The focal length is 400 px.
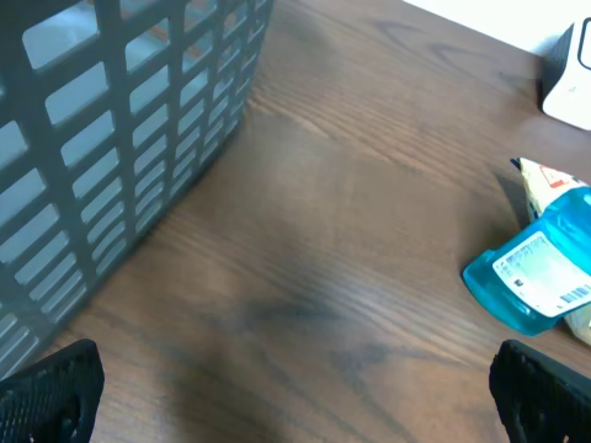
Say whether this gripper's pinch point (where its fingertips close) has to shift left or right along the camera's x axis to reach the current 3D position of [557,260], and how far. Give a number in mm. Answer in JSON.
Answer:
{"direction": "right", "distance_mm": 180}

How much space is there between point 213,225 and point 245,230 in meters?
0.026

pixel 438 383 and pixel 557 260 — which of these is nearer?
pixel 557 260

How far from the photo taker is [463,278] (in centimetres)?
35.6

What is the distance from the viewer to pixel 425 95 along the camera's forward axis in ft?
1.589

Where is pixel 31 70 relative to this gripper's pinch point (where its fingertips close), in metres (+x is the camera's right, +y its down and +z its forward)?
(-0.082, -0.081, 0.029)

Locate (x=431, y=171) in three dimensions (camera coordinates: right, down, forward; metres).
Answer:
(0.142, -0.052, 0.418)

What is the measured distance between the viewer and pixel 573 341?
13.78 inches

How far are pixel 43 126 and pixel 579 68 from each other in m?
0.559

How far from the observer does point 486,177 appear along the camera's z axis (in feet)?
1.423

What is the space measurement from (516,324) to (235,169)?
27.5cm

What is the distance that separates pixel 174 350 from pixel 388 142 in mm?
295

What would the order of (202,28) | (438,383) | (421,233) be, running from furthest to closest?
(421,233) → (438,383) → (202,28)

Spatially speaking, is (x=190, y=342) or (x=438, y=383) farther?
(x=438, y=383)

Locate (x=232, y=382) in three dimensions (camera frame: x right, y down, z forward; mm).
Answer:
(-43, 109, 271)

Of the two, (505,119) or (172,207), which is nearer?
(172,207)

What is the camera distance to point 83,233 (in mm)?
219

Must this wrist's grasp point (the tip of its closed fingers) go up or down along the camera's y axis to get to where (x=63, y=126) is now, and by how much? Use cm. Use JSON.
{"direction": "up", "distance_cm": 7.1}

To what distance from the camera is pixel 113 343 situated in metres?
0.266

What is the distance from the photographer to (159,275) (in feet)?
0.974

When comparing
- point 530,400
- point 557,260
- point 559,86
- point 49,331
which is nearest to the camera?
point 530,400

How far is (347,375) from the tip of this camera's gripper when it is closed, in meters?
0.215

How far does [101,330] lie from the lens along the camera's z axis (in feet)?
0.881

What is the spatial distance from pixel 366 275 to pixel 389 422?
4.43 inches

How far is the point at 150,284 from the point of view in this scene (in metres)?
0.292

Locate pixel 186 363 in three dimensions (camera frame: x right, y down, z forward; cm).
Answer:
(-7.4, 9.6, 27.0)

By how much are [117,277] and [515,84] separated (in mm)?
550
